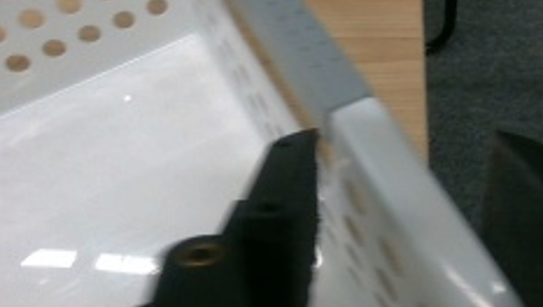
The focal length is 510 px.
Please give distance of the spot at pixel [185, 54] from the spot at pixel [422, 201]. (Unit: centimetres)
18.3 cm

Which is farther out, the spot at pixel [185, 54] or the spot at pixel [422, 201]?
the spot at pixel [185, 54]

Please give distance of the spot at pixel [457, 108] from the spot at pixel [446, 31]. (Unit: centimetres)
17.6 cm

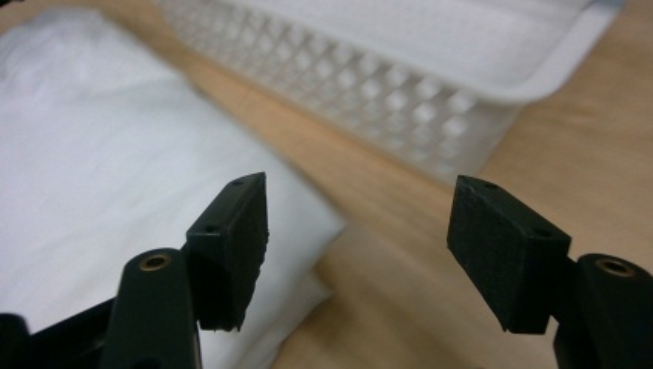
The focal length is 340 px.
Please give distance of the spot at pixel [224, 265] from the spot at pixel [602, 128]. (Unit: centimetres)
22.8 cm

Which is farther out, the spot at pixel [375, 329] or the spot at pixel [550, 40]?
the spot at pixel [550, 40]

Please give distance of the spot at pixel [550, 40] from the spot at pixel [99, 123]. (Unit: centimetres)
32.9 cm

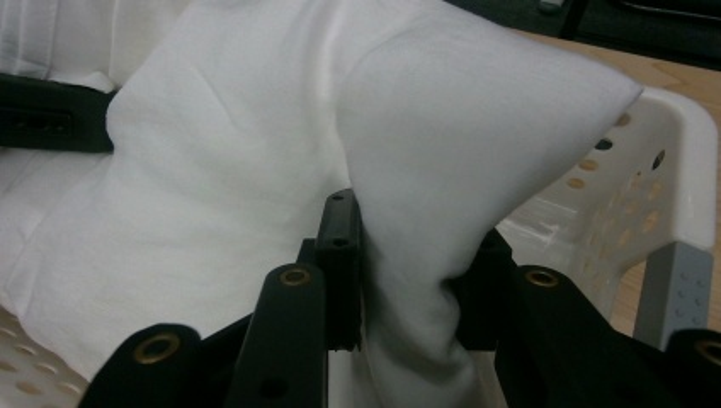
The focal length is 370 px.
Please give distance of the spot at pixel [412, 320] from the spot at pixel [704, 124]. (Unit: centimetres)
13.9 cm

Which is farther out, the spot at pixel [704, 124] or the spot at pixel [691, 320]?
the spot at pixel [704, 124]

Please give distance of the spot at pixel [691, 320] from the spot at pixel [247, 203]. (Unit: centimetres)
14.0 cm

